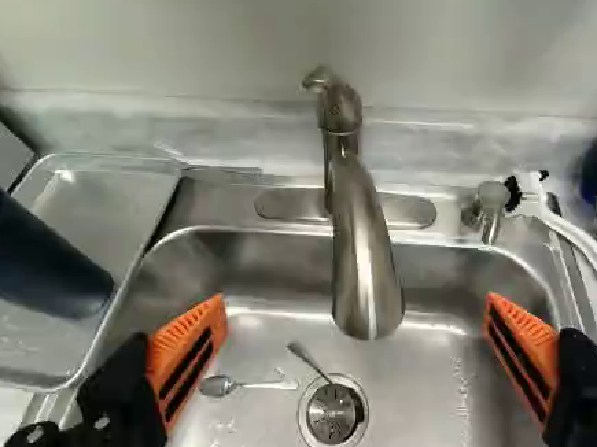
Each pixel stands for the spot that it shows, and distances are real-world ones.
Measured point to point, the spot at pixel (530, 284) and the spot at pixel (459, 316) are 16 centimetres apart.
The depth at the spot at pixel (41, 329) is 45 centimetres.
The photo places the spot at pixel (530, 284) at a depth of 39 centimetres.
Between the spot at pixel (192, 225) and the spot at pixel (345, 302), the distance is 35 centimetres.
A string stretched from the spot at pixel (41, 329) to the spot at pixel (132, 348) would measure 41 centimetres.
Seen from the camera, the spot at pixel (132, 348) lies at a depth of 13 centimetres.
Looking through the camera, the spot at pixel (345, 302) is about 21 centimetres away.
